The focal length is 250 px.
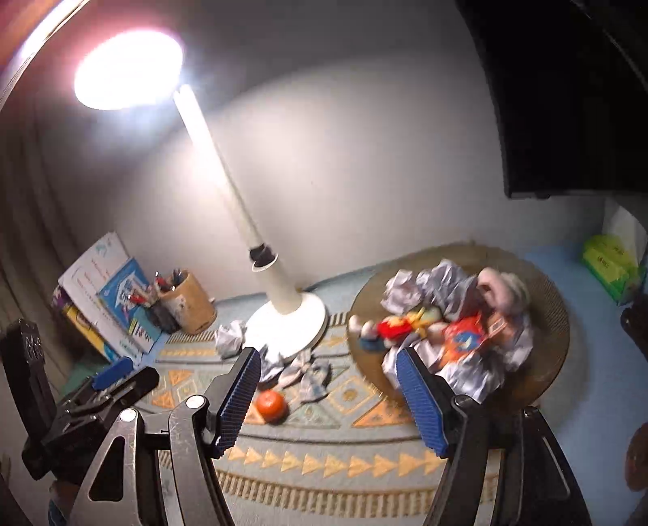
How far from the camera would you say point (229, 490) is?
215 millimetres

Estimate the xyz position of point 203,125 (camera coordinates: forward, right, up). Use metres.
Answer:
(0.251, -0.164, 0.214)

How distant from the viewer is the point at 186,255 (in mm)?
491

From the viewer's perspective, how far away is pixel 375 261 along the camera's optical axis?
17.38 inches

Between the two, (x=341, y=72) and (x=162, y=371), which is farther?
(x=162, y=371)

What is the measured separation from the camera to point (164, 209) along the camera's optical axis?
42.3 centimetres

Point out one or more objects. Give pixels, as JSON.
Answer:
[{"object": "round woven basket", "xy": [551, 324]}]

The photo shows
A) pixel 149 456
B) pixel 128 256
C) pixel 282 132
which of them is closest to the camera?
pixel 149 456

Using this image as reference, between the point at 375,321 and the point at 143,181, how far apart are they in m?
0.53

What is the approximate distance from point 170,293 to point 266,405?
0.32m

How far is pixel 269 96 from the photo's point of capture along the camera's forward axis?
0.28 m

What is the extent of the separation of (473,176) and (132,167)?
65.1 cm

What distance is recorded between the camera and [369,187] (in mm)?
360

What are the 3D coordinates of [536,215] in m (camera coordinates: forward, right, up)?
(0.321, 0.382, 0.130)

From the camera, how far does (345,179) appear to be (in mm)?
358

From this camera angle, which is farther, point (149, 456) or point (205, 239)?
point (205, 239)

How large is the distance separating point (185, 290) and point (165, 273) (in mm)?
142

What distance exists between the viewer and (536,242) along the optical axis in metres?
0.35
